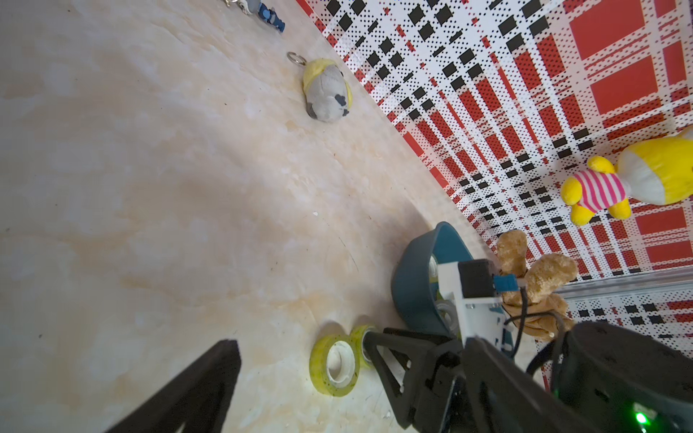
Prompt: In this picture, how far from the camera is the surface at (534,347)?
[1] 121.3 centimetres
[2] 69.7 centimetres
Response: 2

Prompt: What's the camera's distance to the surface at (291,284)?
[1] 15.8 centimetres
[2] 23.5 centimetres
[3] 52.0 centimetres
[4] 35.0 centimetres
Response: 2

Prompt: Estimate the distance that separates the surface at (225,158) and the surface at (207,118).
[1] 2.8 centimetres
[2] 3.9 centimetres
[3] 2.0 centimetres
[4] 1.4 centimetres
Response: 2

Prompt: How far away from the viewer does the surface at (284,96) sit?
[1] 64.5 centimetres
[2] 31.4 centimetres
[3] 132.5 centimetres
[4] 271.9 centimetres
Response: 2

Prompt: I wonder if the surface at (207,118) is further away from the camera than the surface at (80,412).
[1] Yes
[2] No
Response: 1

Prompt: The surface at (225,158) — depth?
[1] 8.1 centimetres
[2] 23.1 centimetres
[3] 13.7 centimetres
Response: 2

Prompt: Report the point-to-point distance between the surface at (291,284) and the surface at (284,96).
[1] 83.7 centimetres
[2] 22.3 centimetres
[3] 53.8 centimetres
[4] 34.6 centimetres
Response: 2

